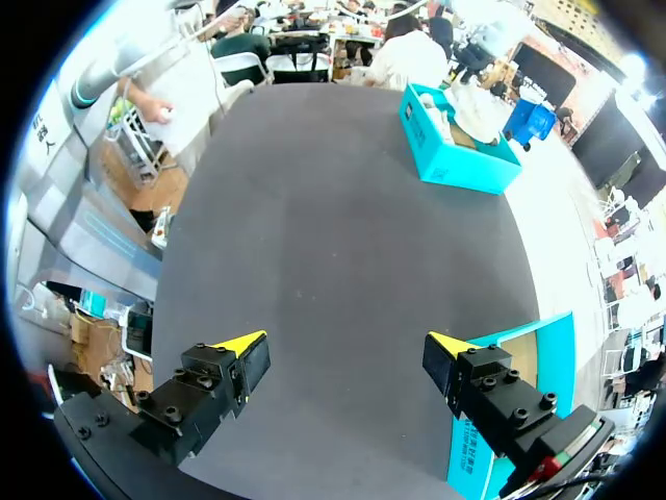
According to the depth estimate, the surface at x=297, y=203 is 473mm from the camera.
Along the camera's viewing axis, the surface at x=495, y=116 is 406mm out.
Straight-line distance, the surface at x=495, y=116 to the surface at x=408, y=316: 578mm.
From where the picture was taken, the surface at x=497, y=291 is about 442mm away.
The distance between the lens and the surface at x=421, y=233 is 475mm.
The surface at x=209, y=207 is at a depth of 449mm.
